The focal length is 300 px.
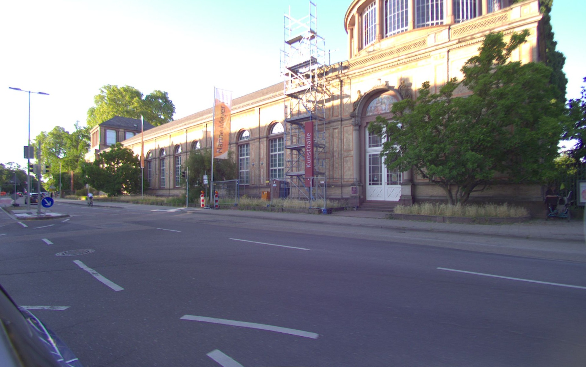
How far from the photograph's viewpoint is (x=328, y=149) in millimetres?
23144

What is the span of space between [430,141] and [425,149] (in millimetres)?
366

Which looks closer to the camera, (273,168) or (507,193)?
(507,193)

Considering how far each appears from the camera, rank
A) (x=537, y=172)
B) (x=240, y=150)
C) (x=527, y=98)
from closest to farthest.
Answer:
1. (x=527, y=98)
2. (x=537, y=172)
3. (x=240, y=150)

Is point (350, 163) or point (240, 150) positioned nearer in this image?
point (350, 163)

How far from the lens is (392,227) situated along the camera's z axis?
13.2 metres

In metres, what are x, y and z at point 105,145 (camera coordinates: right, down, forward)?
(-42.03, -8.22, 69.82)

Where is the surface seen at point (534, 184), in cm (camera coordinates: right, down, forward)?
(1201, 11, 1485)

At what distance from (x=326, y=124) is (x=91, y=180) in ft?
119

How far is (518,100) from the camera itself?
1105cm

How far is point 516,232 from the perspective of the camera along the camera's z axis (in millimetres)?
10996

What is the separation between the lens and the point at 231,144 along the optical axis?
3303 cm

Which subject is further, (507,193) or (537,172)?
(507,193)

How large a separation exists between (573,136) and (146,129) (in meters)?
81.7

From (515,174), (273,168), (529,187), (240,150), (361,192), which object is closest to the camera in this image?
(515,174)

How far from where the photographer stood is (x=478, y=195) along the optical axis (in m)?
16.6

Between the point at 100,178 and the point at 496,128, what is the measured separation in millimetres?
46632

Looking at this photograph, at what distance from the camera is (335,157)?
22621mm

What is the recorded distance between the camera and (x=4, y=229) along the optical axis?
1280cm

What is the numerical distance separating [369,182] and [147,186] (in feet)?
120

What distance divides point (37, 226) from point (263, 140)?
1888cm

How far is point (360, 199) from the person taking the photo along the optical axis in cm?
2079

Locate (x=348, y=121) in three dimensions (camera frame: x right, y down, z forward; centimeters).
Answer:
(430, -428, 2199)
